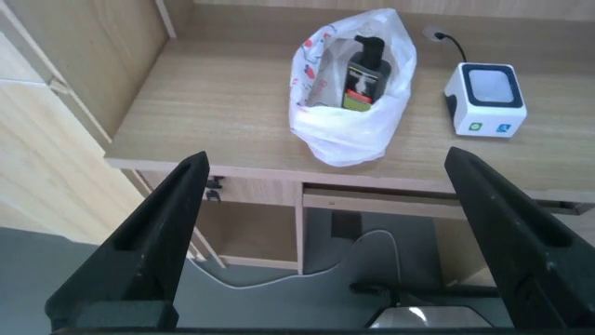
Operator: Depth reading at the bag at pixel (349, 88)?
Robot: 505 mm
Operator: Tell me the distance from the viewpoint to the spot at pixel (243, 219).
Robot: 1070 mm
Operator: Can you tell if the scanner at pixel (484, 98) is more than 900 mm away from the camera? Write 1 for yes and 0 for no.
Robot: 0
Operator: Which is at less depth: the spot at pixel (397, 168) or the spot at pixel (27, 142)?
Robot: the spot at pixel (397, 168)
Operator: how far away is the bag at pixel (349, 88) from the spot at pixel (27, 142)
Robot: 593 mm
